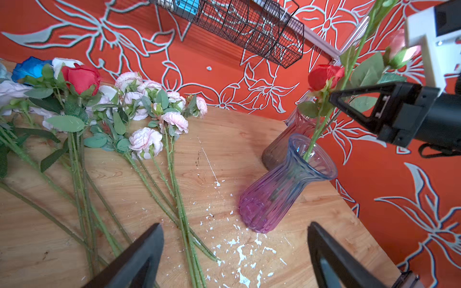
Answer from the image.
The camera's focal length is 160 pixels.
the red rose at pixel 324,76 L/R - Right.
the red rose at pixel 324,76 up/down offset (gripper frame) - 46 millimetres up.
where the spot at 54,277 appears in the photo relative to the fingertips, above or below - Below.
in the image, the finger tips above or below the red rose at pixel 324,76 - Below.
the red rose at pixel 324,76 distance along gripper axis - 291 millimetres.
